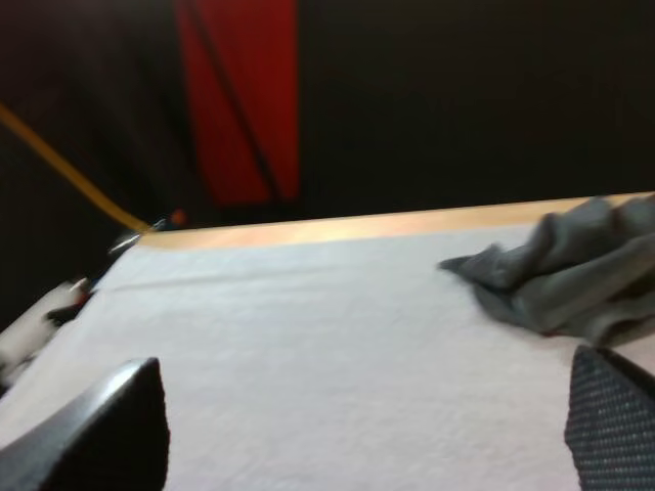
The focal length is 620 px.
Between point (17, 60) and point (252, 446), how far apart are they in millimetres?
937

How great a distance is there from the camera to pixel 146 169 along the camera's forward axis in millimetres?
1401

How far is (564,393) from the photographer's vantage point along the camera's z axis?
56.4 cm

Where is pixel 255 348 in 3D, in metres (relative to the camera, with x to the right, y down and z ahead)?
(-0.095, 0.112, 0.748)

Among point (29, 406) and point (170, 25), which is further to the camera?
point (170, 25)

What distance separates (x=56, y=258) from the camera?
129.5cm

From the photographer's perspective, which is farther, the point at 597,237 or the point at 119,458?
the point at 597,237

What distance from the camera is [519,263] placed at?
635 mm

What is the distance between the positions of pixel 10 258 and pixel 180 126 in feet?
1.556

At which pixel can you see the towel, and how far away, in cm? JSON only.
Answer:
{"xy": [573, 277], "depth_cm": 59.5}

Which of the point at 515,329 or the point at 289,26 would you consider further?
the point at 289,26

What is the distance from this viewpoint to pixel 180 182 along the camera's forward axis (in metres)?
1.477

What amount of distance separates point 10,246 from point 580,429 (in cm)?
129.0

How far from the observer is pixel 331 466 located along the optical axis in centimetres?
58.8

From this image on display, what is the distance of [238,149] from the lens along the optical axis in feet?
4.820

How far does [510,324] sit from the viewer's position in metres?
0.644

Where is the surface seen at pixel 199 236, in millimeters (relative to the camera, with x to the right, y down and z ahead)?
(-224, -30, 1029)

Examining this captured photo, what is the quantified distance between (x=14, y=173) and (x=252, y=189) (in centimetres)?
51.9
